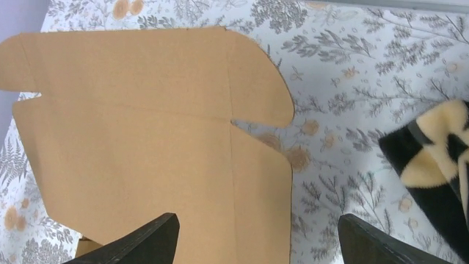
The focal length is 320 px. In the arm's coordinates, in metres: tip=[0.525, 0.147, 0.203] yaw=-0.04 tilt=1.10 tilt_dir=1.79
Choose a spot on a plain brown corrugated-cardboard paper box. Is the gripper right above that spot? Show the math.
Plain brown corrugated-cardboard paper box: at (139, 151)
Spot straight below the gripper: (347, 224)
Offset right in the picture ≈ -0.152 m
Offset up in the picture ≈ 0.065 m
Picture right, in the arm's axes = (cos(yaw), sin(yaw)) = (cos(-0.04), sin(-0.04)) = (0.999, -0.040)
Picture up, in the arm's axes = (-sin(yaw), cos(yaw)) = (0.040, 0.999)
Move = offset right · picture right + offset up · picture up = -0.152 · (0.999, -0.040) + 0.065 · (0.040, 0.999) = (-0.149, 0.071) m
New position = tip + move = (0.525, 0.147) + (-0.149, 0.071) = (0.376, 0.218) m
Length of the move = √((-0.149)² + 0.071²) = 0.165 m
Lined up (within 0.02 m)? 0.165 ≥ 0.02, so no
